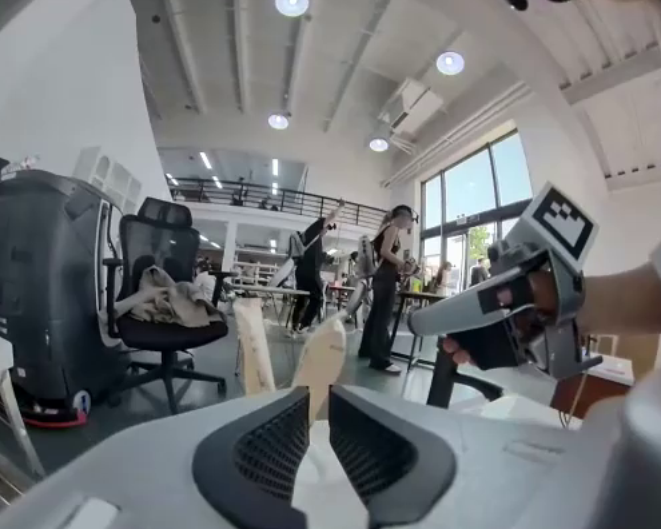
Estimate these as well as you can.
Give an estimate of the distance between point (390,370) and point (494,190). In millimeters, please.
Somewhere around 4530 mm.
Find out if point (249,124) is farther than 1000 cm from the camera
No
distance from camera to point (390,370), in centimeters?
163.8 cm, roughly.
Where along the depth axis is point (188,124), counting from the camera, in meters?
About 5.061 m from the camera.
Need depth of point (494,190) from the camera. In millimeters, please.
Point (494,190) sits about 3711 mm away.
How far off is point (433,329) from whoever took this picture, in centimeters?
15.5 cm from the camera.
